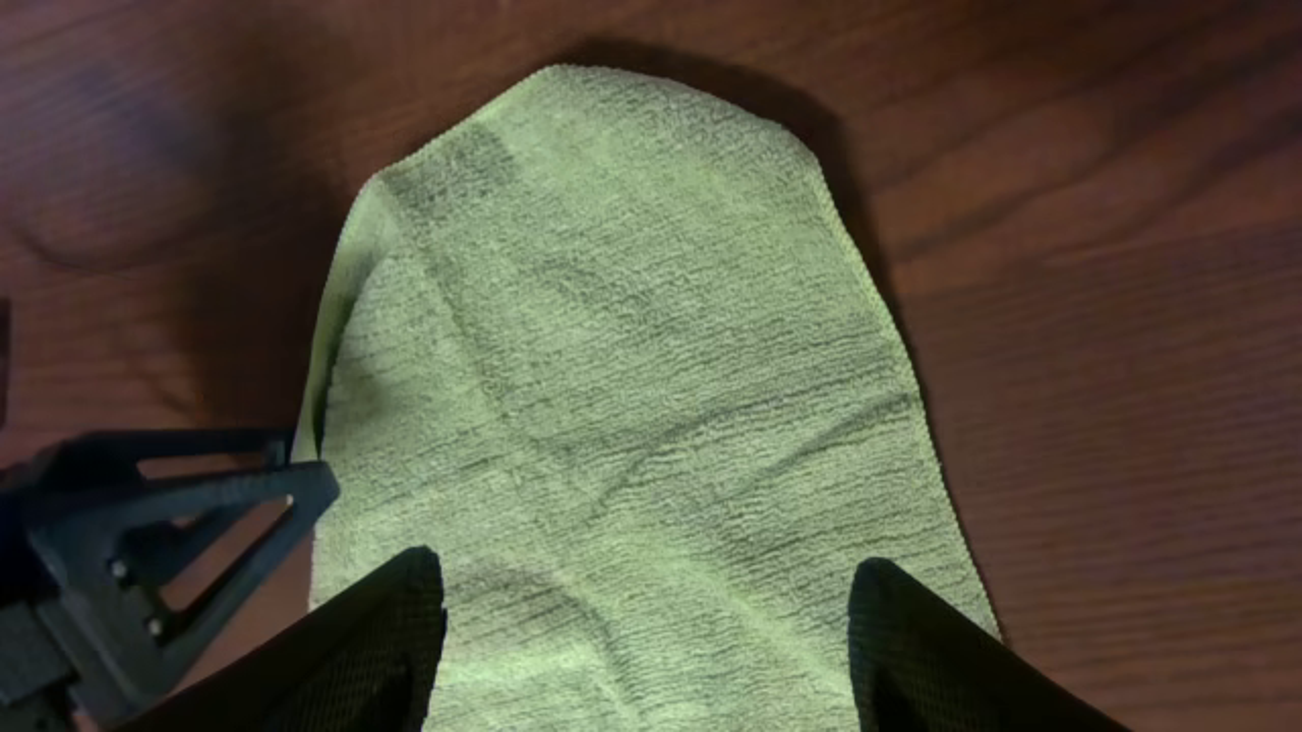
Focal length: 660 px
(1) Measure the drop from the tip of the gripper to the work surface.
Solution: 14.5 cm
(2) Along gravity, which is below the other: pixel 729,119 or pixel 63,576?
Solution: pixel 729,119
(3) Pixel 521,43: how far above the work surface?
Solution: 0.0 cm
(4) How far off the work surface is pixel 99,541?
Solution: 10.8 cm
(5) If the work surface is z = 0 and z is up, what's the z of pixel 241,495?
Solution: 7.4 cm
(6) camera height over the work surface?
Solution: 22.8 cm
